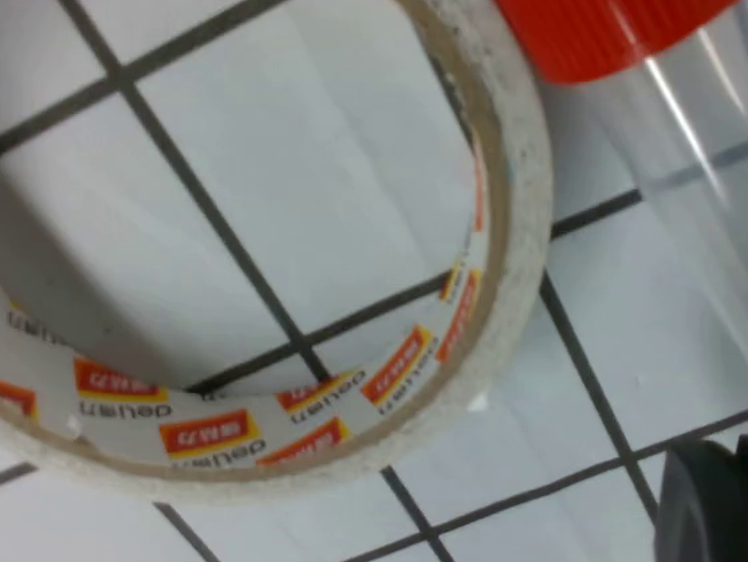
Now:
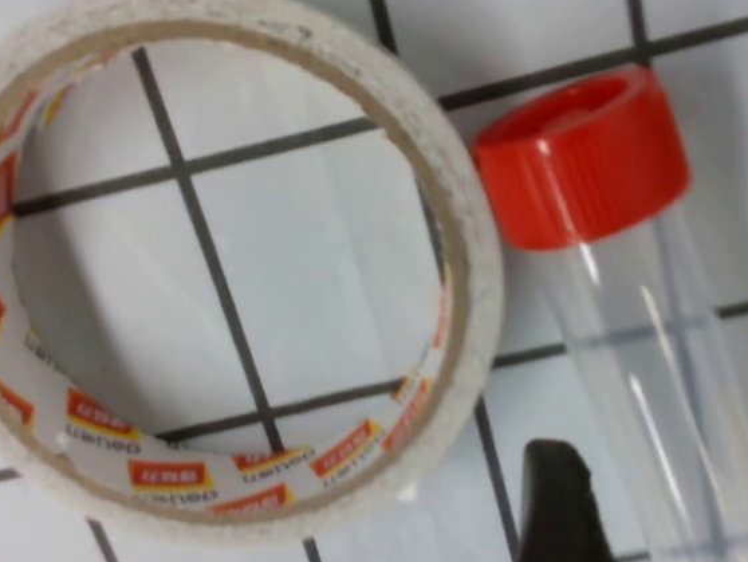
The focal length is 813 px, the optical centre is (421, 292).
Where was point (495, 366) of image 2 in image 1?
[553, 237]
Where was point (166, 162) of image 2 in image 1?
[102, 74]
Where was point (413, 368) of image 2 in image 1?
[458, 257]
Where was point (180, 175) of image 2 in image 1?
[122, 85]
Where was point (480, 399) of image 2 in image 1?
[544, 276]
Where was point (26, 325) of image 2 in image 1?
[3, 300]
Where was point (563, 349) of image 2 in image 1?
[637, 196]
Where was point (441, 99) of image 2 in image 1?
out of view
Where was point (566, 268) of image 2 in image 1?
[629, 95]
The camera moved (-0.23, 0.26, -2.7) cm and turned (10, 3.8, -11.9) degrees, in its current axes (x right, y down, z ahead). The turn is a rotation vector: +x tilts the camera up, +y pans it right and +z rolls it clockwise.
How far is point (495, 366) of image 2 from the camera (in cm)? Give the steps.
Same point in image 1: (553, 237)
Lens distortion: small
Without the rotation = (553, 237) rotated by (-10, -3.8, 11.9) degrees = (493, 401)
Disparity in y = 401 - 366 = 35 px
Pixels from centre = 401 - 292 = 109 px
Depth = (focal length × move down - pixels from centre × move ahead) / disparity = (813 × 0.26 - 109 × (-2.7)) / 35 = (211.38 - (-294.3)) / 35 = 505.68 / 35 = 14.4 cm
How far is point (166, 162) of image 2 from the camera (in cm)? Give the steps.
Same point in image 1: (102, 74)
Lens distortion: small
Without the rotation = (102, 74) rotated by (-10, -3.8, 11.9) degrees = (89, 151)
Disparity in x = 89 - 166 = -77 px
Pixels from centre = 89 - 421 = -332 px
Depth = (focal length × move right - pixels from centre × move ahead) / disparity = (813 × (-0.23) - (-332) × (-2.7)) / (-77) = (-186.99 - 896.4) / (-77) = -1083.39 / (-77) = 14.1 cm
